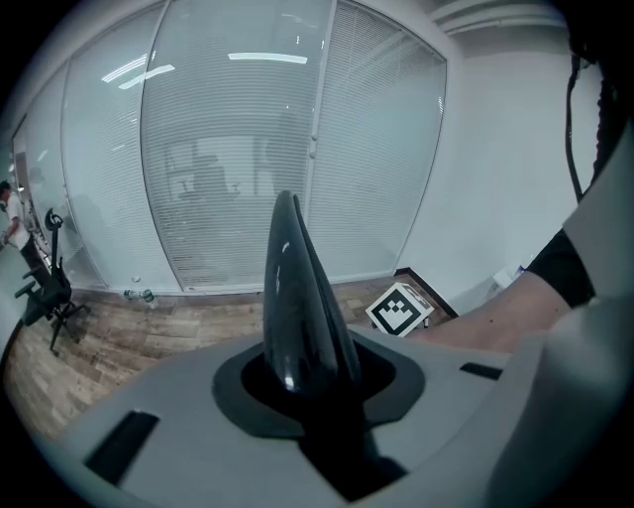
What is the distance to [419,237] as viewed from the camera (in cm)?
148.9

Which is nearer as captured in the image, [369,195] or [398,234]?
[369,195]

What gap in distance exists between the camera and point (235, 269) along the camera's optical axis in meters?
1.151

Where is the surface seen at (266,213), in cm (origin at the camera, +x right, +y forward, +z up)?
(-35.4, 98.9, 28.0)

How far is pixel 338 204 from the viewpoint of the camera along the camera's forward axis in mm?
1089

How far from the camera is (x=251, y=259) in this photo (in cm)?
114.5

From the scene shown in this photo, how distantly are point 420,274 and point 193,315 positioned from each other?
2.362 metres

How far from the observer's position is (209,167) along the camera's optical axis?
721 mm

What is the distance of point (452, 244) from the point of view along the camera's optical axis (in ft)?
3.872

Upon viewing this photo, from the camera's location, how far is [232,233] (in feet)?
3.243

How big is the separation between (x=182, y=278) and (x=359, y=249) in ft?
5.360

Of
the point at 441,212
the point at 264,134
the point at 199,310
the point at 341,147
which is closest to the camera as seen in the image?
the point at 264,134

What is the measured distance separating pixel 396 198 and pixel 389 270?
34.93 inches

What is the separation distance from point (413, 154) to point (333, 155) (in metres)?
0.737

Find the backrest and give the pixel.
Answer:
(41, 274)

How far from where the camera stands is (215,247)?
3.286 ft

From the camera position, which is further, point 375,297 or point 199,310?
point 375,297

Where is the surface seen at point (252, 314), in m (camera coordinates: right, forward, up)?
(-0.533, 1.108, -0.484)
